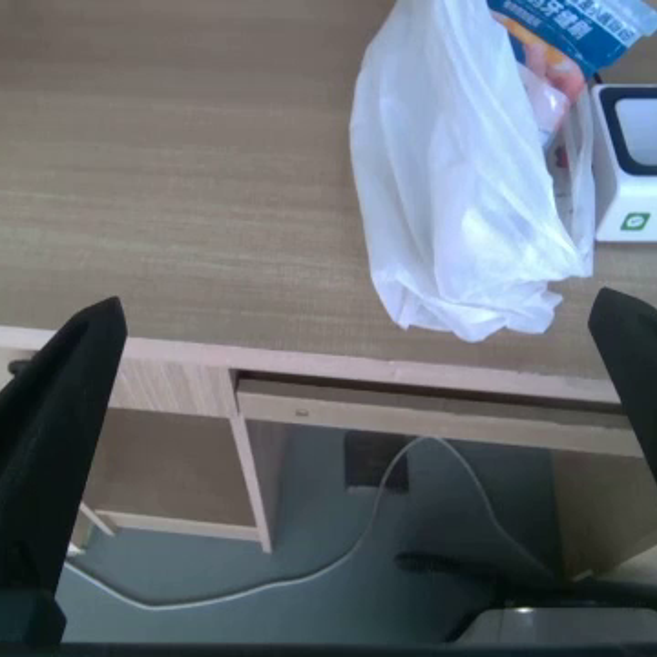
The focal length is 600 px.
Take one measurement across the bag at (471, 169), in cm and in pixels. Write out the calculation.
True span ≈ 16.4 cm
Endpoints: (353, 176), (591, 162)
Apparent span = √((591 - 353)² + (176 - 162)²) = 238 px
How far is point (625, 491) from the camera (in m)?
0.805
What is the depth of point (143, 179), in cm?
47.9
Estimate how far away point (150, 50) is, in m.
0.581
